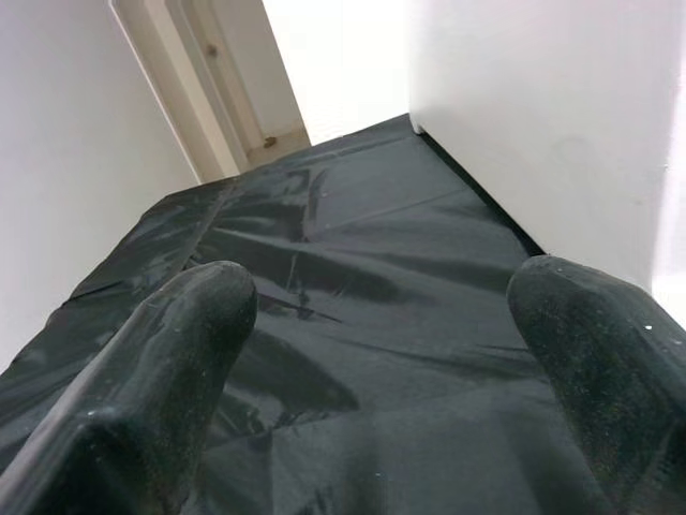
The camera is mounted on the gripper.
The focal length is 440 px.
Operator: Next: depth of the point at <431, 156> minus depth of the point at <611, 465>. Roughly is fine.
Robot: 41cm
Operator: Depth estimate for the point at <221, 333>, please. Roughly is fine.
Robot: 8cm
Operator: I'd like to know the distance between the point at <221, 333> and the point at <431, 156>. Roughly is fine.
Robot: 44cm
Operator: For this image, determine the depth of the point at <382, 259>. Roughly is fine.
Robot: 34cm
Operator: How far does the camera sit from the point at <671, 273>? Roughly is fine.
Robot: 17cm
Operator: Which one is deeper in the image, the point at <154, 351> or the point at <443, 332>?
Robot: the point at <443, 332>
